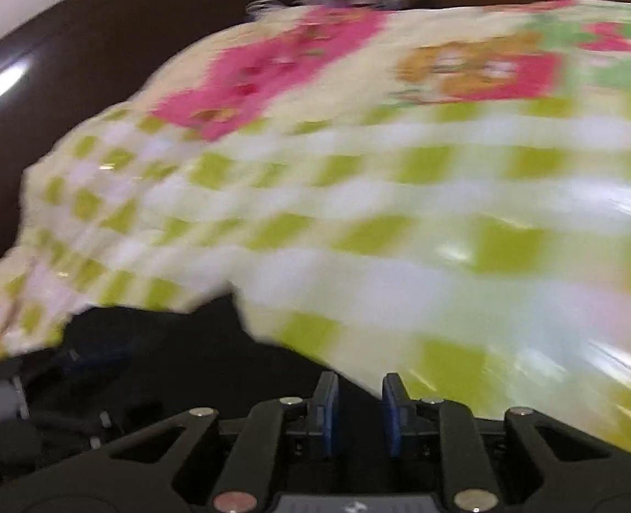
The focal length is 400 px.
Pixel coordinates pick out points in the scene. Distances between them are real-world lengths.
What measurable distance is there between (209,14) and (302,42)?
376mm

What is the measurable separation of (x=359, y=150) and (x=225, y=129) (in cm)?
37.5

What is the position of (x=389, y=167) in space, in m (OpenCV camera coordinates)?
(0.074, -0.091, 0.403)

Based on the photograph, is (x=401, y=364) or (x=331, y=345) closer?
(x=401, y=364)

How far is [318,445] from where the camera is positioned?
8.0 cm

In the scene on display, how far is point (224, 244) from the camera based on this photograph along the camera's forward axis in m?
0.425

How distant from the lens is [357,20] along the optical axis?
1.046m

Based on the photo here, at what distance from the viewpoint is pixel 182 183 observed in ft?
1.857

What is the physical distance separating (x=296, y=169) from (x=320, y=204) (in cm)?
11.2

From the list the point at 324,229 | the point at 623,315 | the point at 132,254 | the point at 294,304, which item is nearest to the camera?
the point at 623,315

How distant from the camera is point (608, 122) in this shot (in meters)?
0.295

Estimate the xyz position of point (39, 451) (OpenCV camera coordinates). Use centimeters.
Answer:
(-17.4, 11.4, 18.8)

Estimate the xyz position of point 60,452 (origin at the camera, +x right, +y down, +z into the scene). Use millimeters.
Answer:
(-165, 119, 199)

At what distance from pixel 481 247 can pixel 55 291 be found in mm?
627

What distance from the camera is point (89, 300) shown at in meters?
0.498

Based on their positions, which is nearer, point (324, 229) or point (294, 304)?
point (294, 304)

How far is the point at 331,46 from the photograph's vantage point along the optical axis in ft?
3.195

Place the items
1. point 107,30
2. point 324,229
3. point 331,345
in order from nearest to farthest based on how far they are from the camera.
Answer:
1. point 331,345
2. point 324,229
3. point 107,30

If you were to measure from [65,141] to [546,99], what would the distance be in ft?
2.949

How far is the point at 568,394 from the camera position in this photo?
15.7 cm

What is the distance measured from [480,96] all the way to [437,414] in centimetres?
45.8

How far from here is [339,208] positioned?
38.5cm

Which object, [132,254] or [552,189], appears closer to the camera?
[552,189]
